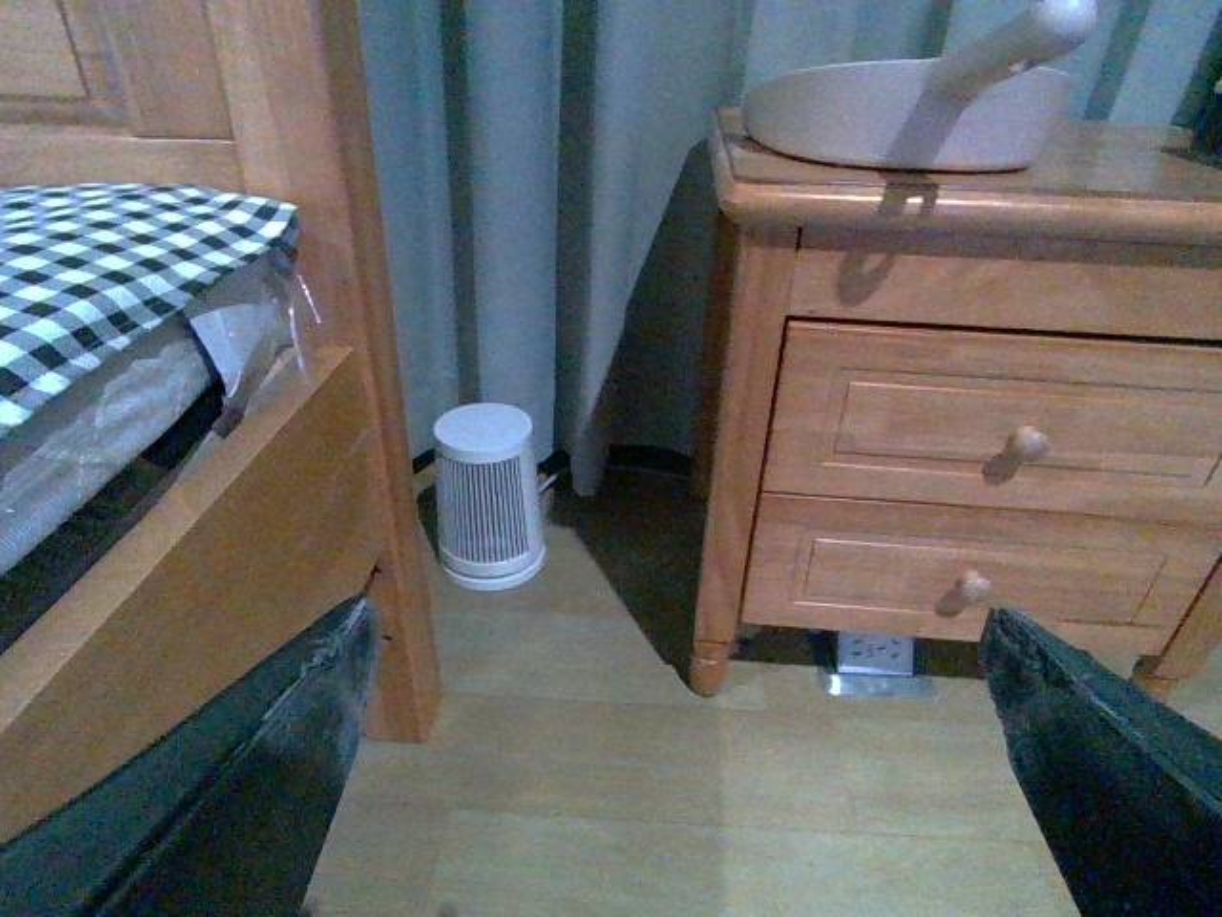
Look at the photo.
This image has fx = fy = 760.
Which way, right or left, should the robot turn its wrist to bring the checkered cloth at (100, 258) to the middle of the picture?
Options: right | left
left
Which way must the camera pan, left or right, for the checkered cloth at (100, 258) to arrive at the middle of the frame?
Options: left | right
left
